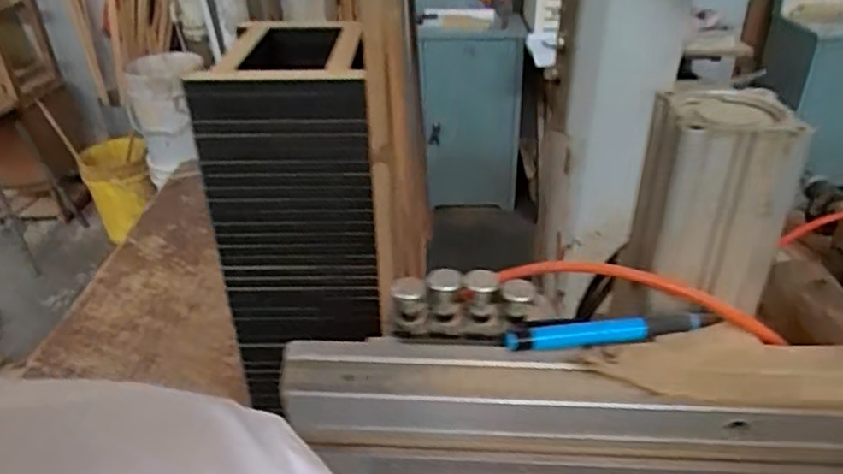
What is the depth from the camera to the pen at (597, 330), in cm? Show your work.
Edges: (502, 340), (717, 322)
Physical span across the line of sight ≈ 12.4 cm
Apparent span = √((717 − 502)² + (340 − 322)²) = 216 px
Focal length ≈ 630 px
Distance from the camera = focal length × physical span / apparent span = 630 × 12.4 / 216 = 36.2 cm
